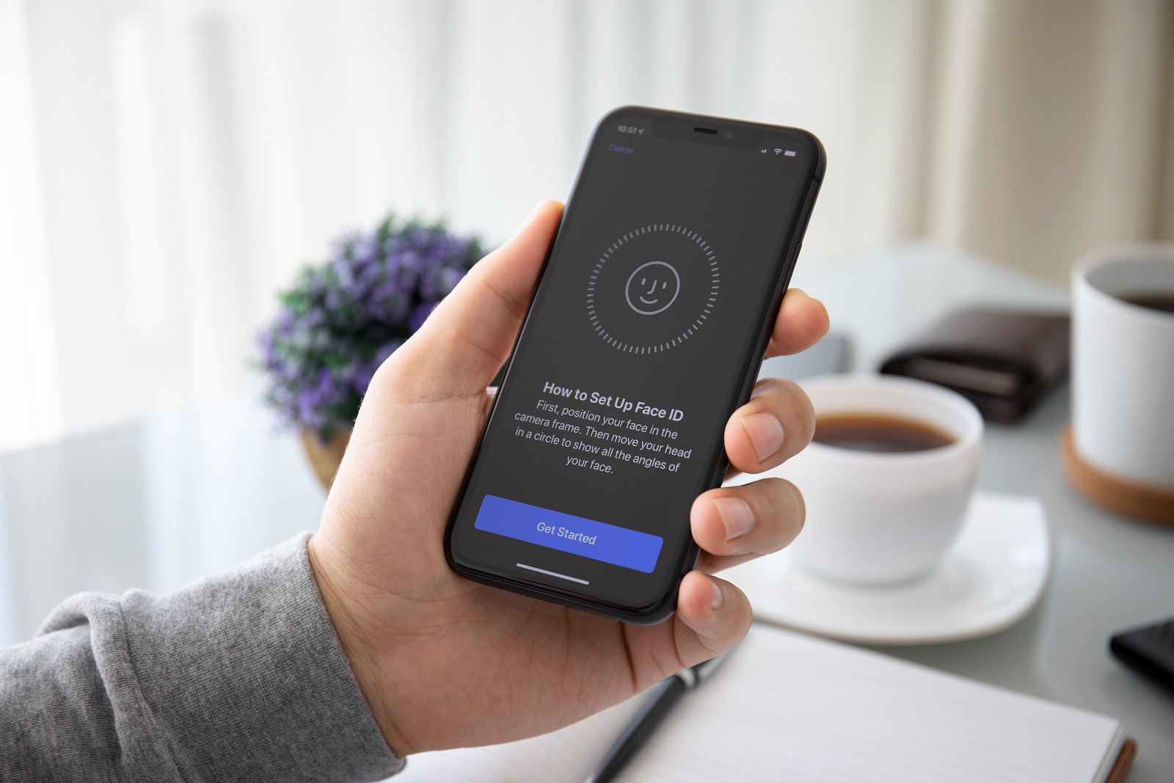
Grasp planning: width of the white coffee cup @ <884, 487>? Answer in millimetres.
86 mm

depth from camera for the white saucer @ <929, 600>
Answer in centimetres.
64 cm

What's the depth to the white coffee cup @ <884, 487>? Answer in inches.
24 in

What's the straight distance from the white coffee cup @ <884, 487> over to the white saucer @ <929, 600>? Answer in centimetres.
6 cm

